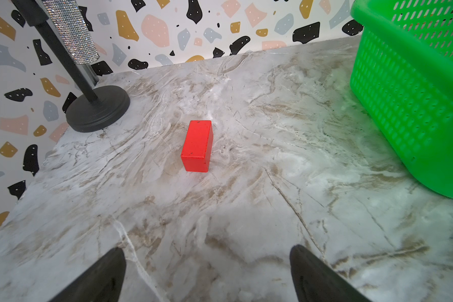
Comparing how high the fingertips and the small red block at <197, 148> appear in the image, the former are lower.
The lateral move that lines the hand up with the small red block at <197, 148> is 0.01 m to the left.
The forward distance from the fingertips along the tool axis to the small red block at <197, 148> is 0.12 m.
